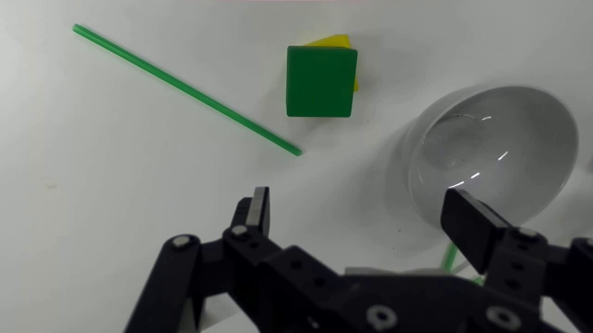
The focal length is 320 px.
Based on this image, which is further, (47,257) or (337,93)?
(47,257)

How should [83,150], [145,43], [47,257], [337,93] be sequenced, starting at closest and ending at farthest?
[337,93]
[145,43]
[83,150]
[47,257]

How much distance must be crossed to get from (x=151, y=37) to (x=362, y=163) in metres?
0.26

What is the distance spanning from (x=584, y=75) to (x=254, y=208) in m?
0.41

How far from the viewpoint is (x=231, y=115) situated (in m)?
0.34

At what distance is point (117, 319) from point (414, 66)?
0.51 m

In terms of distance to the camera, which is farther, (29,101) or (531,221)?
(531,221)

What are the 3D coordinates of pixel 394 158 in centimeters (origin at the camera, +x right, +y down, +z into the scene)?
(12.1, -0.8, 37.1)

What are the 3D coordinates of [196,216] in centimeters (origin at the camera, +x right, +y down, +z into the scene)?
(-11.7, 6.2, 39.0)

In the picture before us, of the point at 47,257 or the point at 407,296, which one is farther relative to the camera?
the point at 47,257

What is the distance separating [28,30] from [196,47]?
0.517ft

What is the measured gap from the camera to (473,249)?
0.448ft

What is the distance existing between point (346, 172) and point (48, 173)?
0.34 meters

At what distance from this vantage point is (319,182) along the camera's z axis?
379 millimetres

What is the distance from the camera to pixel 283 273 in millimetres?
86

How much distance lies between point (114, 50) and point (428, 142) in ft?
1.12

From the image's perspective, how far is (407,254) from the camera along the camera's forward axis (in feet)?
1.39

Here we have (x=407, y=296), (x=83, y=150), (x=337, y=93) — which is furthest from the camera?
(x=83, y=150)

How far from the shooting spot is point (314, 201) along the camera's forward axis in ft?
1.28

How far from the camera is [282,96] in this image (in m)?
0.34

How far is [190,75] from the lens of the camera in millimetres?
326

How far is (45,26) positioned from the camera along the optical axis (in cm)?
30.4

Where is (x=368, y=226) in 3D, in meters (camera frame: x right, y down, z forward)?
(0.098, 0.078, 0.406)
